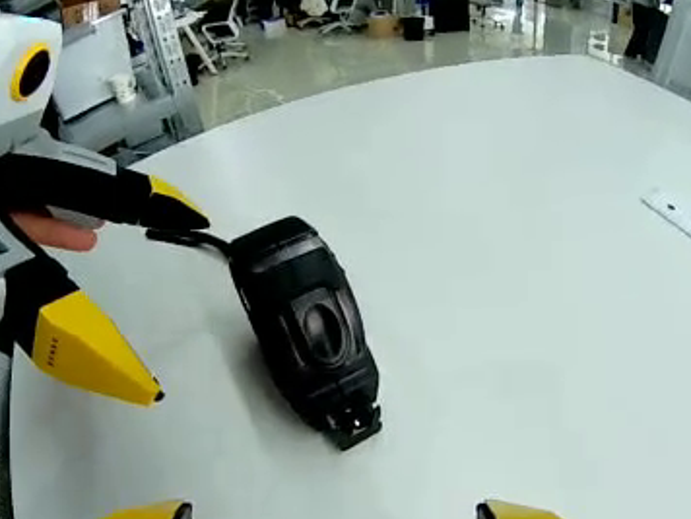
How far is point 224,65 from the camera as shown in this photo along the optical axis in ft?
13.85

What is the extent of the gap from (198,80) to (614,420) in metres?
4.64

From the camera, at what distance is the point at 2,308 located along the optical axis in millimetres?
101

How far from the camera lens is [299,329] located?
175 millimetres

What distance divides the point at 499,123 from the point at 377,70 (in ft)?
10.34

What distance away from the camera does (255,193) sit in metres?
0.39

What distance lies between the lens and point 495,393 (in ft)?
0.67

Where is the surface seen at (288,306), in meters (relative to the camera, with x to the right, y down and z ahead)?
(-0.024, 0.020, 0.175)

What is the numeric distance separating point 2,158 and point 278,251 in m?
0.15

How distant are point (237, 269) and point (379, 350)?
0.322 feet

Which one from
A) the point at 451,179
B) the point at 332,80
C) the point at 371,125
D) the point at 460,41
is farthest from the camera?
the point at 460,41

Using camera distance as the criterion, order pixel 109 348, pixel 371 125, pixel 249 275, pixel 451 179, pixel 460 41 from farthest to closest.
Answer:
pixel 460 41 → pixel 371 125 → pixel 451 179 → pixel 249 275 → pixel 109 348

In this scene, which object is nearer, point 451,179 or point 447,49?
point 451,179

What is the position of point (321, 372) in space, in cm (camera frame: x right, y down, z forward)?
(-1.1, 5.1, 18.2)

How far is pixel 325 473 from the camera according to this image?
18.2 cm

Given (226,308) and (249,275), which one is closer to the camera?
(249,275)

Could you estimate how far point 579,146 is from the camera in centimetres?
41.9

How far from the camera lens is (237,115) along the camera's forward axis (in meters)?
2.85

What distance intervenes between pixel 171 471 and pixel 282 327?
105 mm

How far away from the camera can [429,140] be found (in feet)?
1.43

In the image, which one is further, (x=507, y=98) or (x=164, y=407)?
(x=507, y=98)

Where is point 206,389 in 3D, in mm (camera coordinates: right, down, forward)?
(-82, 76, 225)

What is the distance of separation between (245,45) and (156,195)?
5.28 meters
